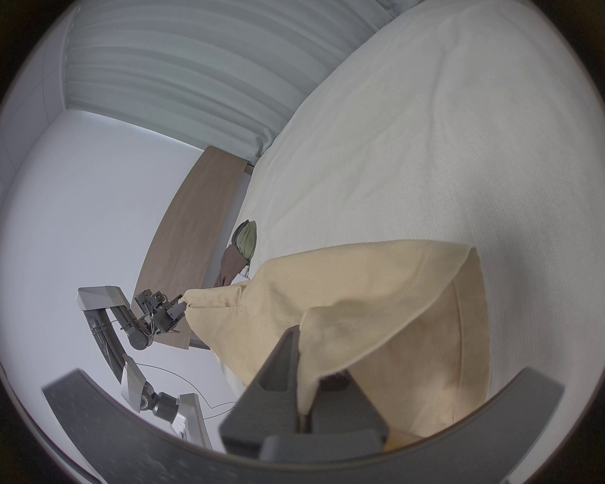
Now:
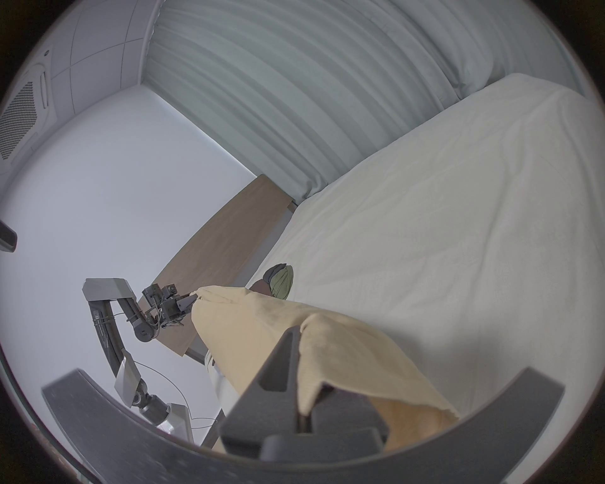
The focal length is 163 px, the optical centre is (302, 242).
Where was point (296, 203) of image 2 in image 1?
[252, 164]
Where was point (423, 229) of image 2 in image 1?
[363, 123]
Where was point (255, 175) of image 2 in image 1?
[202, 149]
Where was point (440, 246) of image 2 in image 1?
[382, 129]
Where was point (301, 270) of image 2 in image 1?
[262, 220]
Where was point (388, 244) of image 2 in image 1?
[330, 153]
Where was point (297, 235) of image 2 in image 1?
[256, 191]
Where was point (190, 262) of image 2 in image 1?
[162, 256]
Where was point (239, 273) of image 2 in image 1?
[213, 249]
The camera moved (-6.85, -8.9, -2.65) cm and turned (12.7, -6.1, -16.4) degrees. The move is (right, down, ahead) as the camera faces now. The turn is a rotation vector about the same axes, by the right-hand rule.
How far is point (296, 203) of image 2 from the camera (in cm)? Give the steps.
Match in image 1: (252, 164)
Lens distortion: small
With the camera's turn undone = (252, 164) rotated by (-12.7, 6.1, 16.4) degrees = (290, 198)
Disparity in x = 290 − 296 = -6 px, too small to triangulate
Depth by eye ≈ 153.7 cm
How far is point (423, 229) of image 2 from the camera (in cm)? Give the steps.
Match in image 1: (363, 123)
Lens distortion: too large to triangulate
Depth by eye ≈ 29.4 cm
